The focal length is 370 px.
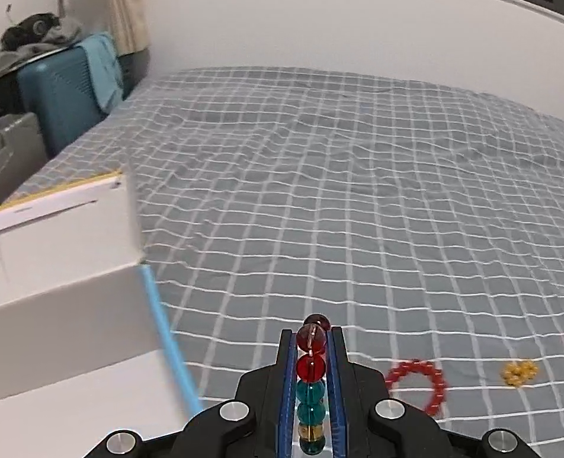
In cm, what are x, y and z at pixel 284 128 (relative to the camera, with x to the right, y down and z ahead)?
(0.4, -24.7, 87.2)

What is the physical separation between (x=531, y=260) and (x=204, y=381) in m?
0.520

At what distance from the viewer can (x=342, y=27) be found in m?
1.003

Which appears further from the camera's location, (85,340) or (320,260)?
(320,260)

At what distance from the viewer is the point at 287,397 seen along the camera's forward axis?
82mm

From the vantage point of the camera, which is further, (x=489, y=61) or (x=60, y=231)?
(x=489, y=61)

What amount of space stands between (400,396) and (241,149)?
60.8 centimetres

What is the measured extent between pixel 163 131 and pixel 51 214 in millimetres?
462

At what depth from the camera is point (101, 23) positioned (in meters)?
0.987

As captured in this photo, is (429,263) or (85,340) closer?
(85,340)

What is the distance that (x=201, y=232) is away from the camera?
1.768 feet

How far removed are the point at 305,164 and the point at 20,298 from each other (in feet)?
1.916

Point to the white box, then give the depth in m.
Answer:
(16, 335), 0.266 m

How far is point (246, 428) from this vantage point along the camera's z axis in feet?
0.227

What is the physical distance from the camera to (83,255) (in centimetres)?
47.3

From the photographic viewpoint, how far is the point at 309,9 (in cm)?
98.7

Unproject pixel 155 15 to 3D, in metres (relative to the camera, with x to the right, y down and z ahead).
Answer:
(-0.446, -0.742, 1.051)

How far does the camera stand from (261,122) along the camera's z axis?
2.920 ft

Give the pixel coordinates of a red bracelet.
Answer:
(422, 383)
